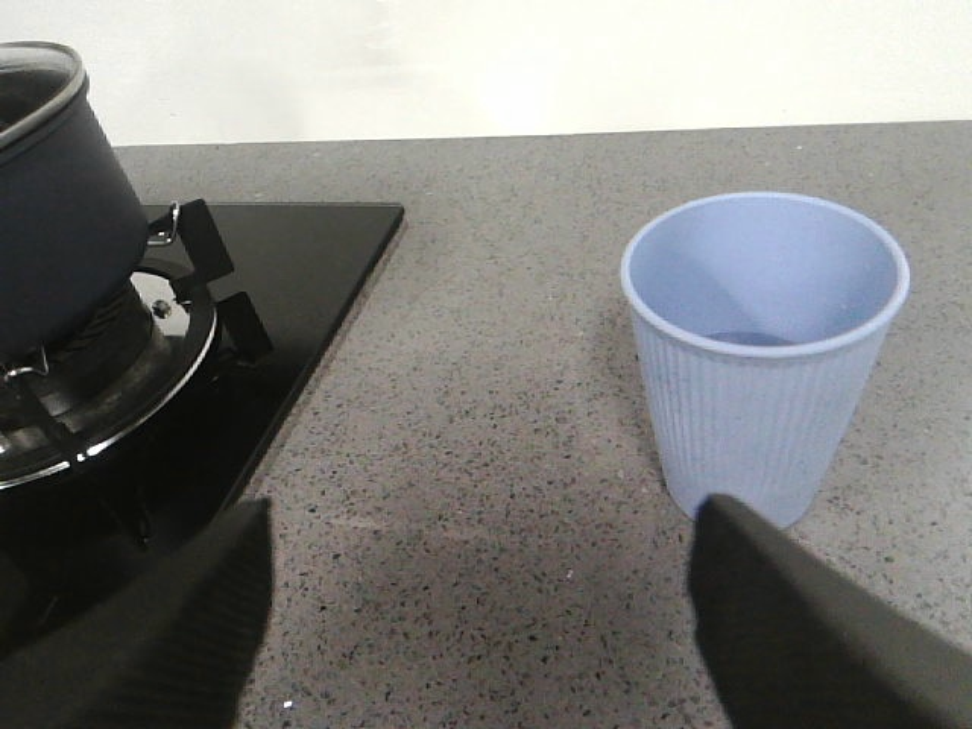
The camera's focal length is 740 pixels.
> If you cut the photo in half but wanted to keep the pale blue ribbed cup, which half would you keep, left or right?
right
> If the gripper's lateral error is its position minus the shiny lid's, with rightward positive in the camera view, is that error positive or negative?
positive
> Which way, right or left, would the shiny lid travel in the picture if someone kicked it straight at the pale blue ribbed cup?
right
> A vertical line starts at the photo's centre and slides sideways. To cross the pot at 72,219 before reaching a side edge, which way should it slide, left or right?
left
> Turn the image a quarter turn anticlockwise: which of the pale blue ribbed cup or the shiny lid is then nearer the right-hand edge?
the pale blue ribbed cup
